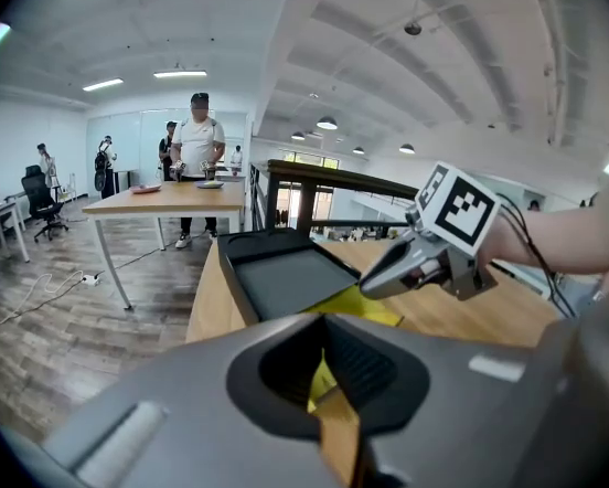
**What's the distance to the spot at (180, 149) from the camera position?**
1.402m

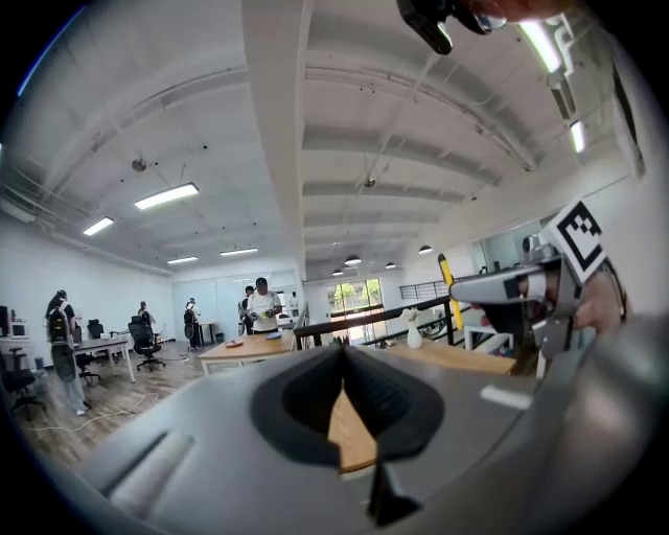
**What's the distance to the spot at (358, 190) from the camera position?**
3.810m

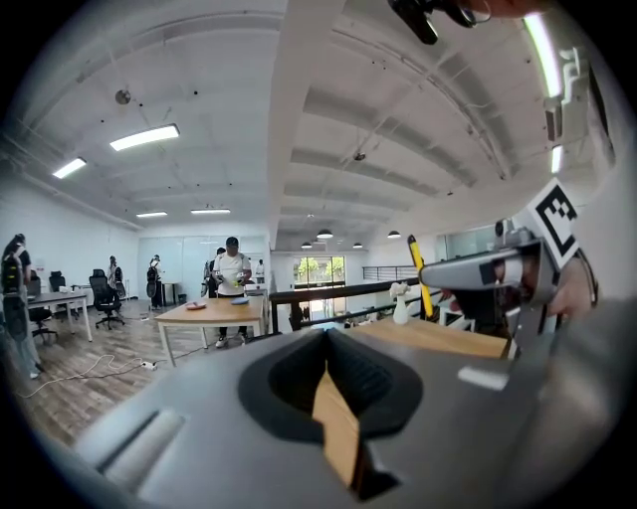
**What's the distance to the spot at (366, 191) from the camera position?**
5.012m

